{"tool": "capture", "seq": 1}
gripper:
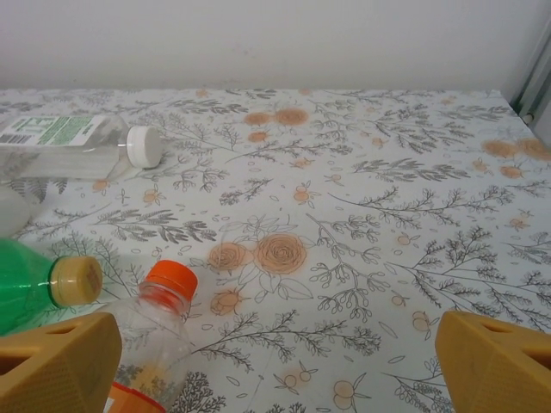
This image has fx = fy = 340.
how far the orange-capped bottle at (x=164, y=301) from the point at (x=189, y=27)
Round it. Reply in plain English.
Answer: ~0.41 m
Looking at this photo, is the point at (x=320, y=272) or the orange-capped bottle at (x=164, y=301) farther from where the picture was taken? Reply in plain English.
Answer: Probably the point at (x=320, y=272).
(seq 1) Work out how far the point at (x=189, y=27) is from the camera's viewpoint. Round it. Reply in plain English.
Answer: It's roughly 0.46 m from the lens.
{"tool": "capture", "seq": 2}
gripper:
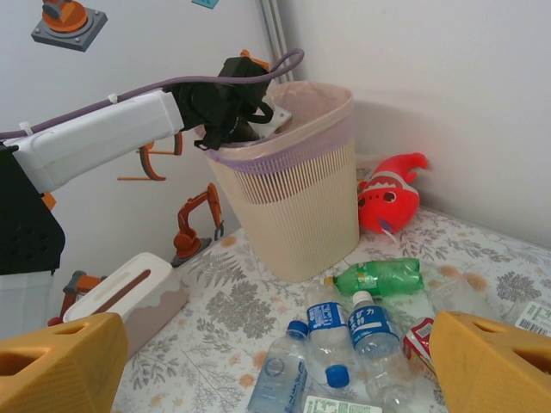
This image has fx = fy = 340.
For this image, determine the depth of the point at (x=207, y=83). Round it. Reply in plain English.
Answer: Roughly 0.42 m.
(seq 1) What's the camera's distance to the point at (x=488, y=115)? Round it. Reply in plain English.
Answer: 0.39 m from the camera.
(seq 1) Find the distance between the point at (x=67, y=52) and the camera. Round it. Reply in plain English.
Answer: Its depth is about 0.50 m.
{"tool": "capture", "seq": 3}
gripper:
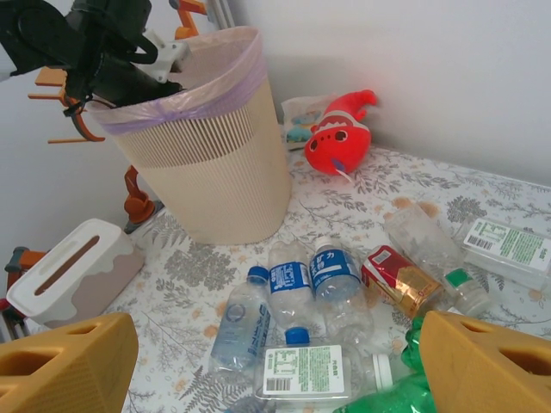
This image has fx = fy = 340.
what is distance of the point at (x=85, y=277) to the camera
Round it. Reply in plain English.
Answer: It's about 0.55 m away.
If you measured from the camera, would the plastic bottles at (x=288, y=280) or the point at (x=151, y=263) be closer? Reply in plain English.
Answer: Looks like the plastic bottles at (x=288, y=280).
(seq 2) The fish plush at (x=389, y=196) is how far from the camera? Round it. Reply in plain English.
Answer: Looks like 0.65 m.
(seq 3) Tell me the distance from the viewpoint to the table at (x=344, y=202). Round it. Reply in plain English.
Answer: 0.63 m, roughly.
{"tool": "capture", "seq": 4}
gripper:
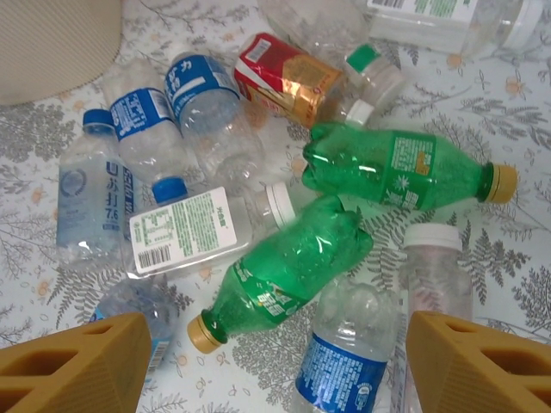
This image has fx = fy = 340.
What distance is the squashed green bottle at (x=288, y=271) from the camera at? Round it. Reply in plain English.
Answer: Estimated at 0.25 m.
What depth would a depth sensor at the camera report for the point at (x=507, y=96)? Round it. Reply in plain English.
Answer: Roughly 0.31 m.
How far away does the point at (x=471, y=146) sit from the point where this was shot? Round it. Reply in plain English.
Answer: It's 0.30 m away.
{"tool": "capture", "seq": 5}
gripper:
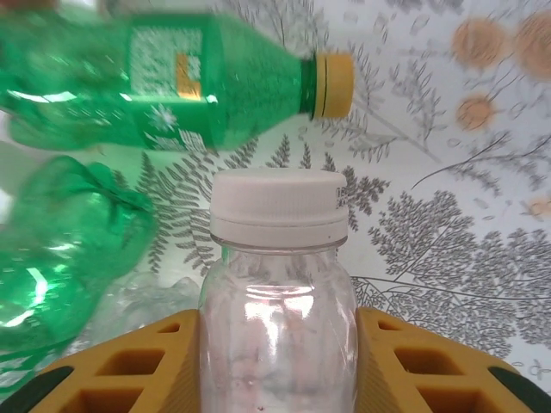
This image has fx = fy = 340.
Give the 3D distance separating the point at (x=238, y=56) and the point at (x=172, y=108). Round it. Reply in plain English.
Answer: Somewhere around 0.03 m.
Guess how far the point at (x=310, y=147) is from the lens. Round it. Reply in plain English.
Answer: The depth is 0.19 m.
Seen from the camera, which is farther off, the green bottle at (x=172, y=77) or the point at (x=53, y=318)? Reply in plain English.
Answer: the point at (x=53, y=318)
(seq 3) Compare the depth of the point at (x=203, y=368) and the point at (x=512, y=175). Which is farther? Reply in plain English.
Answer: The point at (x=512, y=175) is deeper.
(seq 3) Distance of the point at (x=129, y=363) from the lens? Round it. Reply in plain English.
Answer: 0.09 m or so.
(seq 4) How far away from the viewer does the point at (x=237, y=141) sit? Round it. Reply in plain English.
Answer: Approximately 0.29 m.
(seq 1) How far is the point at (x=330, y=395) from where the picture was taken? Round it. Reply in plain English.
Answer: Looks like 0.19 m.
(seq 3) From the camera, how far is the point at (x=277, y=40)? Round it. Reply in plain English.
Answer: Looks like 0.80 m.
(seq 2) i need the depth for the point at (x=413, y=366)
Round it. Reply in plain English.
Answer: It's roughly 0.46 m from the lens.
